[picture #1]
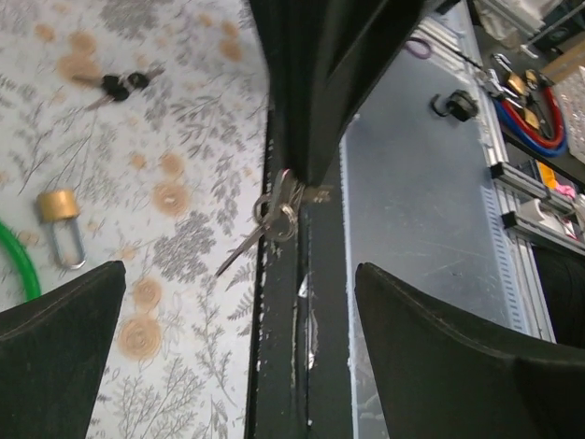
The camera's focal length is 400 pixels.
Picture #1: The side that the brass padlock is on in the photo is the left.
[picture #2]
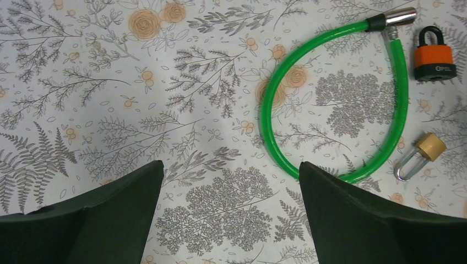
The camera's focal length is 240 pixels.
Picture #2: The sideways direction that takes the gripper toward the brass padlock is right.
